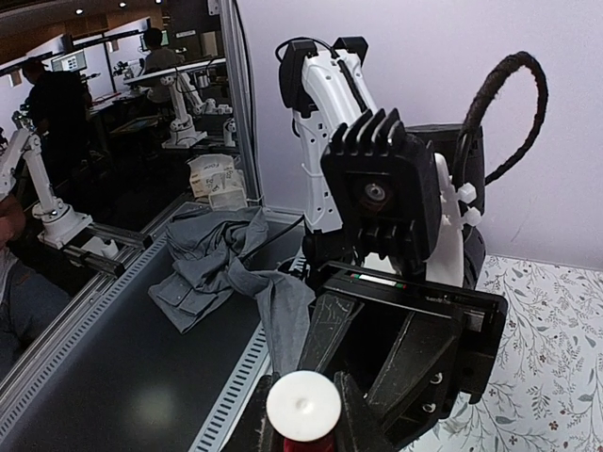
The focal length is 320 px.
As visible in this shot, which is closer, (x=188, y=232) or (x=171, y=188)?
(x=188, y=232)

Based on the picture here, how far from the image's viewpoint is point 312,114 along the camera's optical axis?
40.9 cm

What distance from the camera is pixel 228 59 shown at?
0.630m

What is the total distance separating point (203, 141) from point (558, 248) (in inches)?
52.01

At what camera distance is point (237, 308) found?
58.2 cm

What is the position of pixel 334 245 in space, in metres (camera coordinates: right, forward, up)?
(0.050, 0.512, -0.033)

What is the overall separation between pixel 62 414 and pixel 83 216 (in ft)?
2.062

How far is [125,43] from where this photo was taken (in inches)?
128.15

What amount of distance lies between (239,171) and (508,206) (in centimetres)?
69.7

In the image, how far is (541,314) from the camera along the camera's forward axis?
0.491m

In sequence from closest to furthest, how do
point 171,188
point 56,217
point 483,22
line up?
point 483,22 → point 56,217 → point 171,188

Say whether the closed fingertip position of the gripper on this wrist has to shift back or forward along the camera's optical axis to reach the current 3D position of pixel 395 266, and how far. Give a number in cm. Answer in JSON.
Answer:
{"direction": "forward", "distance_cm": 5.2}

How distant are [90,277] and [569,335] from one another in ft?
3.516

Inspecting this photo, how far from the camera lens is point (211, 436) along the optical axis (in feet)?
1.239

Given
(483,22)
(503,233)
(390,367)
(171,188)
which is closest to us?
(390,367)

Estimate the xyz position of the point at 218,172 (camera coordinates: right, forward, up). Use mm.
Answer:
(-242, 893, 148)

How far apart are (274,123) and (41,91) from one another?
7.272 ft

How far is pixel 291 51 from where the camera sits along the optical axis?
1.096ft

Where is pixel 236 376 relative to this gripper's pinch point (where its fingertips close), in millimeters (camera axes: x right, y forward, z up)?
(-105, 370, -188)

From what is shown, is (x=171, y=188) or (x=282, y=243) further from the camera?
(x=171, y=188)

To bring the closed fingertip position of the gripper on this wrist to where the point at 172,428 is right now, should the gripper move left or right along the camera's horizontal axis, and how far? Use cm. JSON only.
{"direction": "left", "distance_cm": 19.4}

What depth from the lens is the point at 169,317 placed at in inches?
21.85

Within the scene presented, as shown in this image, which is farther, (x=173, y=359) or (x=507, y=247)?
(x=507, y=247)

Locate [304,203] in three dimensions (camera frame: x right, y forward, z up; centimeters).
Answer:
(0.6, 81.3, 5.2)

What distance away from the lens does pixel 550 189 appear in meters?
0.566

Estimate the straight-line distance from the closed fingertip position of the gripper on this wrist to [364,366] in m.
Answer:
0.059

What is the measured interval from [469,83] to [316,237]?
1.386 feet
